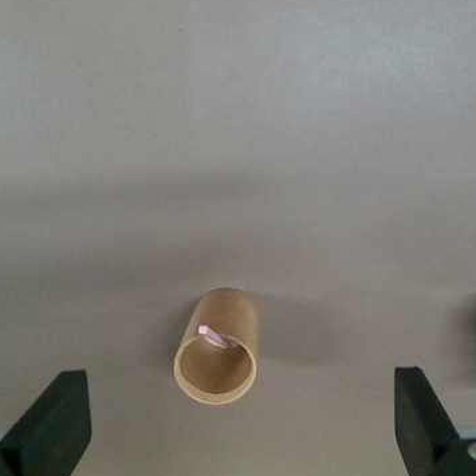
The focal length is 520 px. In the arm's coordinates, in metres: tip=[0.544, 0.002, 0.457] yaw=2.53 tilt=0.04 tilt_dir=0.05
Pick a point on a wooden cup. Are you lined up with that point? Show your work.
Wooden cup: at (216, 374)
Where the gripper would land: (277, 182)
Gap right in the picture: about -0.066 m
Gap up in the picture: about -0.192 m
Picture right, in the arm's axes = (cos(yaw), sin(yaw)) = (cos(2.53), sin(2.53)) = (-0.819, 0.574)
Picture up, in the arm's axes = (-sin(yaw), cos(yaw)) = (-0.574, -0.819)
Move = gap right * picture right + gap up * picture up = -0.066 * (-0.819, 0.574) + (-0.192) * (-0.574, -0.819) = (0.164, 0.119) m
New position = tip + move = (0.544, 0.002) + (0.164, 0.119) = (0.708, 0.121) m
Distance to move = sqrt(0.164^2 + 0.119^2) = 0.203 m
Lined up (within 0.02 m)? 0.203 >= 0.02, so no
